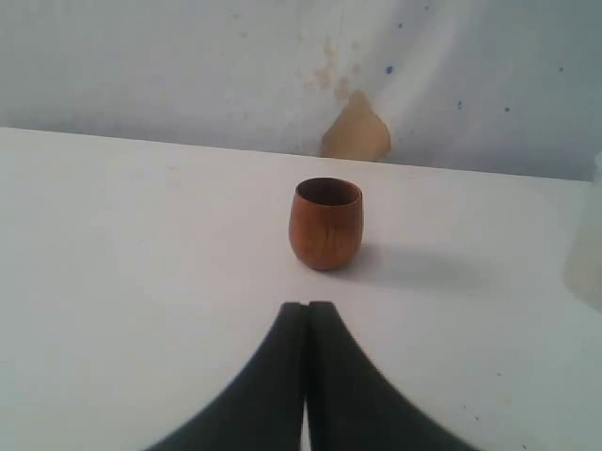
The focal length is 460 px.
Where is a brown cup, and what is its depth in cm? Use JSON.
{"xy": [326, 211], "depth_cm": 42.0}
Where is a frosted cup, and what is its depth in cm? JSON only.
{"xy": [584, 263], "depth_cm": 43.6}
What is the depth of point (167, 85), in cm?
73.6
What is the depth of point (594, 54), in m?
0.643
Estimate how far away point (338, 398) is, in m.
0.074
